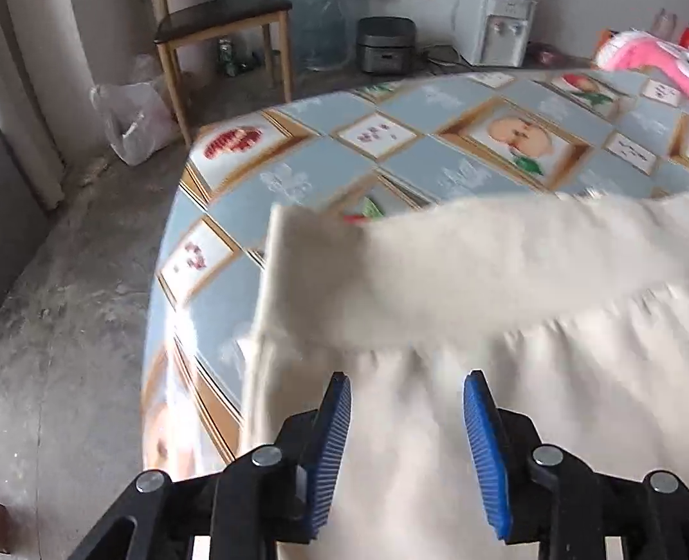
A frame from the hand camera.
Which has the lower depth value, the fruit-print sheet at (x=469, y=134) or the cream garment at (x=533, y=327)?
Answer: the cream garment
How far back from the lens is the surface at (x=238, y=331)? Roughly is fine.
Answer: 24 centimeters
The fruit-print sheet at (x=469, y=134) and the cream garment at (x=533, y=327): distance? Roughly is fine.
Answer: 23 centimeters
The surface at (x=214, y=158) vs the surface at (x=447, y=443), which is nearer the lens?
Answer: the surface at (x=447, y=443)
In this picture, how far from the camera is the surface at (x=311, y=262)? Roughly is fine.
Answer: 22 centimeters
